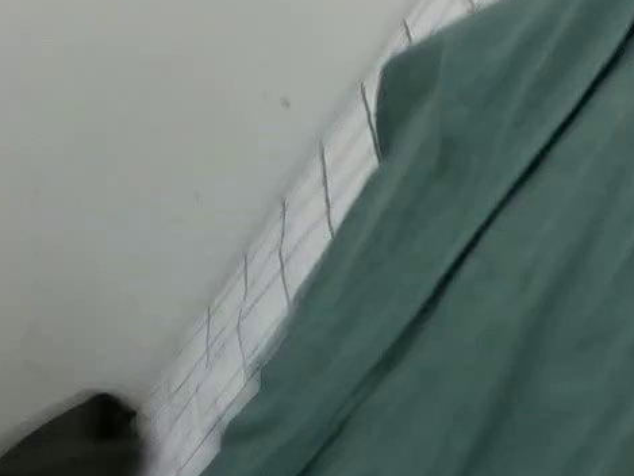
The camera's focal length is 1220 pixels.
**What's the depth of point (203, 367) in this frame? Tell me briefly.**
Close to 81.1 centimeters.

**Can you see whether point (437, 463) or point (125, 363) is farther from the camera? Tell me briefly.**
My answer is point (125, 363).

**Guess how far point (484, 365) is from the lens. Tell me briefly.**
That's 46.2 centimeters.

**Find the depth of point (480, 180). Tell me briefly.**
Point (480, 180) sits about 53.4 centimeters away.

